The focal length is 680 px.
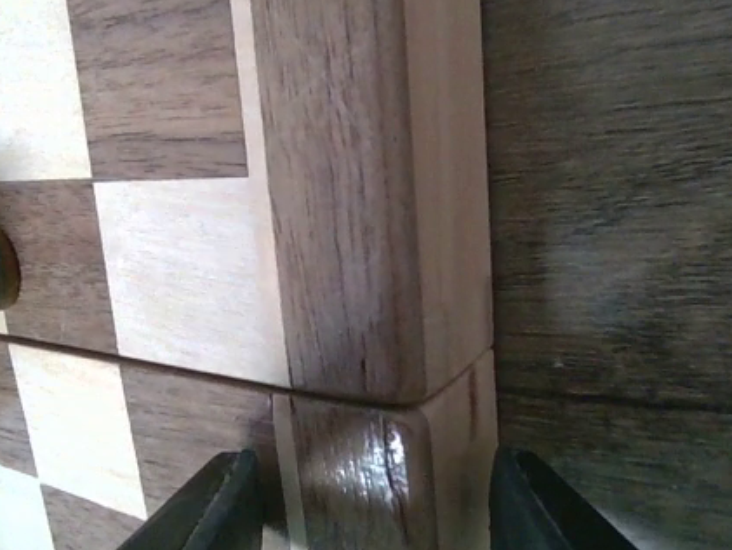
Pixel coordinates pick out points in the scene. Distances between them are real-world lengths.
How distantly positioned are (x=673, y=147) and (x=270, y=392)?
0.060 m

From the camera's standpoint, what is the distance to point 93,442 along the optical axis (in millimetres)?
117

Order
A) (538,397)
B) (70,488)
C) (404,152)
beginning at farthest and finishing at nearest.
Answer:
(70,488) > (538,397) > (404,152)

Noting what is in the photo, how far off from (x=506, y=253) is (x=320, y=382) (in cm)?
3.2

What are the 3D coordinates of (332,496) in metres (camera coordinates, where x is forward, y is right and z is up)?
(0.089, -0.004, -0.029)

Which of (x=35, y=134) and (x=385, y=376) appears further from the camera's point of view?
(x=35, y=134)

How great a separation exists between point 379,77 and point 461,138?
0.057ft

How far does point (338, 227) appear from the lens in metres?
0.078

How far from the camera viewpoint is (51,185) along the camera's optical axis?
10.5 cm

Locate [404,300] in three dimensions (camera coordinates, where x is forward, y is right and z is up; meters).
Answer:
(0.077, 0.004, -0.003)

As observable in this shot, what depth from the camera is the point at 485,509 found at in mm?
98

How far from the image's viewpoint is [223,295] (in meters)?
0.091

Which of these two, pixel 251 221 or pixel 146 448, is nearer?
pixel 251 221

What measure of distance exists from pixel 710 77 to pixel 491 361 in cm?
4.7

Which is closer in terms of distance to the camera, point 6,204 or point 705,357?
point 705,357

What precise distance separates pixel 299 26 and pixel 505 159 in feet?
0.113

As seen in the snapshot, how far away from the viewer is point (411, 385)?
3.15 inches

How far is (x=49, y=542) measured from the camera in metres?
0.135

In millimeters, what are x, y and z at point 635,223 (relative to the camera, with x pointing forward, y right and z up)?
(86, 34, 7)

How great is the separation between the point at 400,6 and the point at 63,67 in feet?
0.180

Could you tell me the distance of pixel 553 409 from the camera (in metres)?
0.098

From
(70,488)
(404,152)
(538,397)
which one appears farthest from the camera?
(70,488)

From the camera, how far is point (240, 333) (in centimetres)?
9.1
